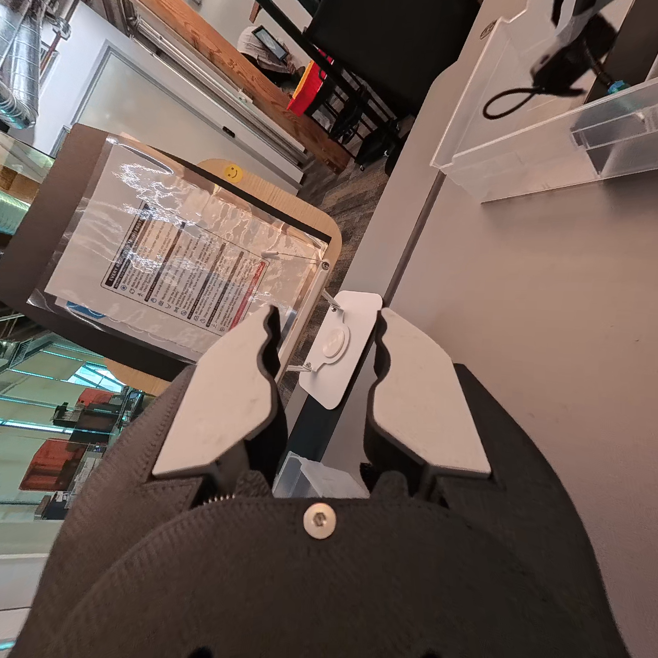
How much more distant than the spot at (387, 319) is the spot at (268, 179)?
148.2 in
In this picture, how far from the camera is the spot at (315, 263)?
16.0 in
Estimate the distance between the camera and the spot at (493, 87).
14.3 in
